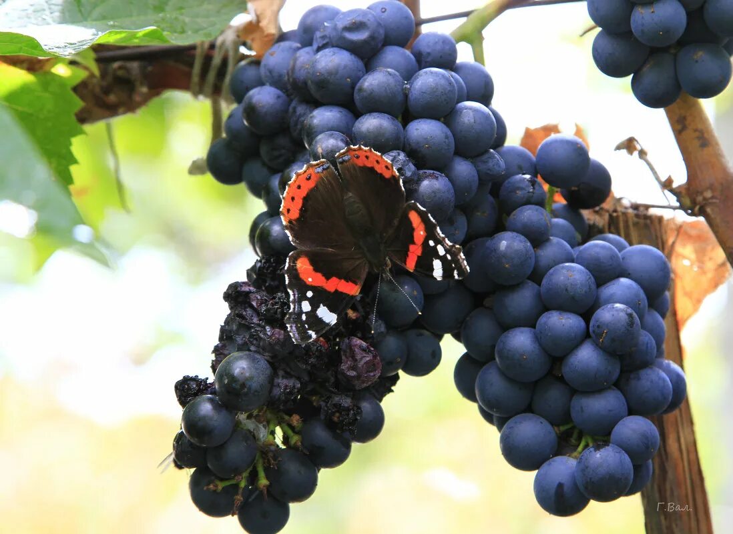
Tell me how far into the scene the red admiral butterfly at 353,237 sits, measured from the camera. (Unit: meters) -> 0.335 meters.
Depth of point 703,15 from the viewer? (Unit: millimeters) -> 334 millimeters.
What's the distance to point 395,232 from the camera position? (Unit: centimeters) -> 32.9 centimeters.
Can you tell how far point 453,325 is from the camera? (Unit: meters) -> 0.357 meters.
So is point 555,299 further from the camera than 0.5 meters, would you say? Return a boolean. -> False
